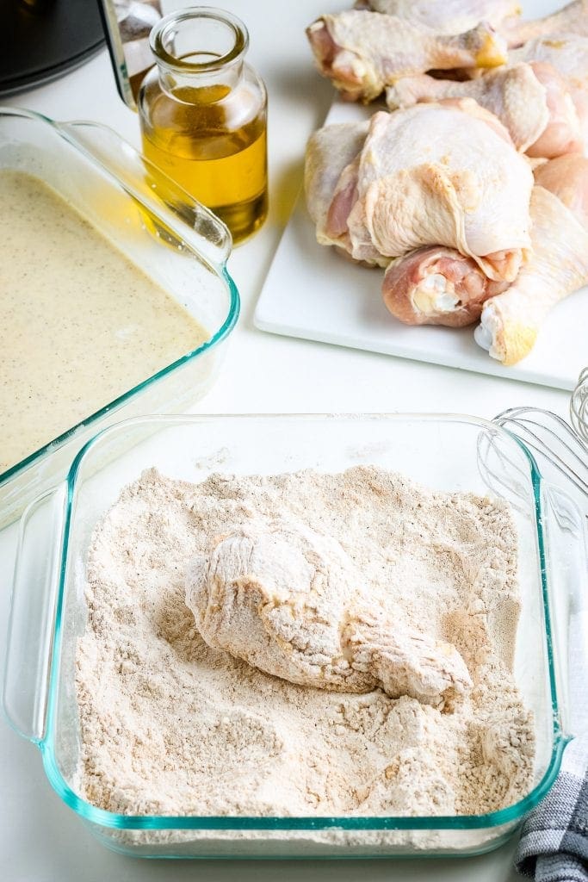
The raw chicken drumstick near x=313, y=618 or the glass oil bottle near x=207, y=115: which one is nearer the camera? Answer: Closer: the raw chicken drumstick
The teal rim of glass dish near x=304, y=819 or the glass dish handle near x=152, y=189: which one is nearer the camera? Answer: Closer: the teal rim of glass dish
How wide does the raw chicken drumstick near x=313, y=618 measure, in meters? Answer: I'd say 0.062 m.
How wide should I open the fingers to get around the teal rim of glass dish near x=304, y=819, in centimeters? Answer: Something like 20.8 cm.
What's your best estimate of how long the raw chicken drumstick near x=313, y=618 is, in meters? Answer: 0.132 m or so.
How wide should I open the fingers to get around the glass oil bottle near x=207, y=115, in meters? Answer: Around 0.069 m across.
